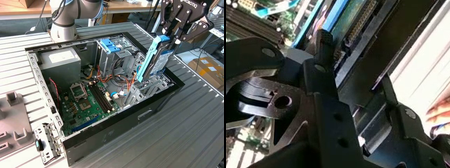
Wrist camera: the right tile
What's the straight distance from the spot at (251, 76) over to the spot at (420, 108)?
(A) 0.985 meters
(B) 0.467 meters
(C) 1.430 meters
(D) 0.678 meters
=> B
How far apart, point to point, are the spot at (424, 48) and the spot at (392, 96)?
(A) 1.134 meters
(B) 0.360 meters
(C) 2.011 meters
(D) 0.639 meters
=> B
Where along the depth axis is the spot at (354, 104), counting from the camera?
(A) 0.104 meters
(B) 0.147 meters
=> B
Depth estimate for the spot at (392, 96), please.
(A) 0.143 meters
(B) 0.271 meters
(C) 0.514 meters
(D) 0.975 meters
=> A
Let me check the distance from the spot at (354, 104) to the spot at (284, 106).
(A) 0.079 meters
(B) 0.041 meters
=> B
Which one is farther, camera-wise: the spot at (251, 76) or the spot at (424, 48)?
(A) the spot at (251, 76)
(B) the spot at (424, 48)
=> B
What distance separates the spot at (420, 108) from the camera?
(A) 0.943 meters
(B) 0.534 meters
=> B
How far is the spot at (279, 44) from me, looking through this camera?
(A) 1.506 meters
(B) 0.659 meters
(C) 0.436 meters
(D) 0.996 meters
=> C
